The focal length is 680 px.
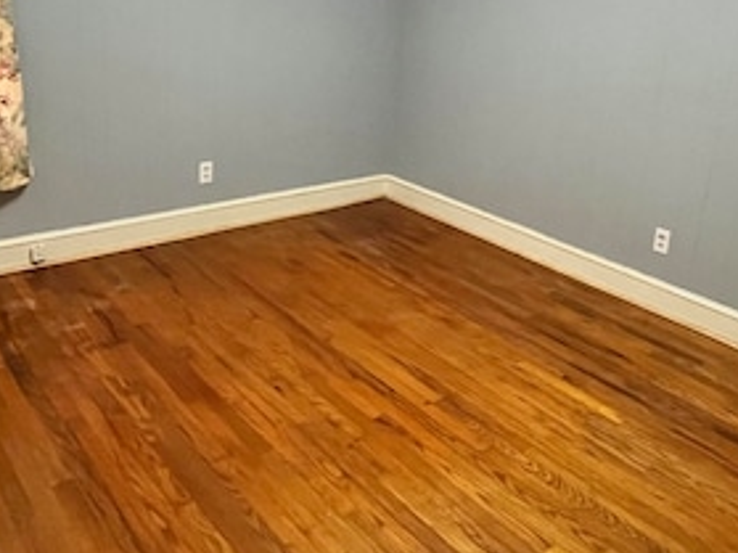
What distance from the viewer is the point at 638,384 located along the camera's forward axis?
2.55m

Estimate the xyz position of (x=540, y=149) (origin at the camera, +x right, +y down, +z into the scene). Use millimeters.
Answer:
(891, -668, 3372)

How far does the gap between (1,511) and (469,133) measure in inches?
108

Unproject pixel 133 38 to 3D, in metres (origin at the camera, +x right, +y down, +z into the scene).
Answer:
(-1.08, -1.12, 3.09)

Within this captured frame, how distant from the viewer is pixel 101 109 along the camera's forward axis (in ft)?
10.3

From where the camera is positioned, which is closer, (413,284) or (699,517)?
(699,517)

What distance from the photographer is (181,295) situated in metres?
3.02

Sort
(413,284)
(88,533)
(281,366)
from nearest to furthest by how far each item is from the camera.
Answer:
(88,533)
(281,366)
(413,284)

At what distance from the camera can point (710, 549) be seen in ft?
6.16

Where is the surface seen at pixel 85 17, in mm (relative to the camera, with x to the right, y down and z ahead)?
(-1237, -1157, 2923)

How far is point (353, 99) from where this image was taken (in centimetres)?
397

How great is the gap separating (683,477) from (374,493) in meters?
0.93

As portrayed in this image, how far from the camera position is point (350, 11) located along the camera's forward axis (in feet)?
12.2

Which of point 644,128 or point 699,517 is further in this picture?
point 644,128

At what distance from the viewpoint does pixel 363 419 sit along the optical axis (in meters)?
2.32

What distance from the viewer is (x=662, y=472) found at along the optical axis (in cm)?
214

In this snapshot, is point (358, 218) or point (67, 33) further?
point (358, 218)

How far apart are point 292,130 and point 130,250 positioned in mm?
1066

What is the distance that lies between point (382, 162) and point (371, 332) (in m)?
1.76

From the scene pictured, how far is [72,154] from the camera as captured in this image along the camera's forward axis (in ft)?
10.2

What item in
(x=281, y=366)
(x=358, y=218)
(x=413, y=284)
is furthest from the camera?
(x=358, y=218)

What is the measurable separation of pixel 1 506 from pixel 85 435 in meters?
0.30

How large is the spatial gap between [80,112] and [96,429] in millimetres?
1546
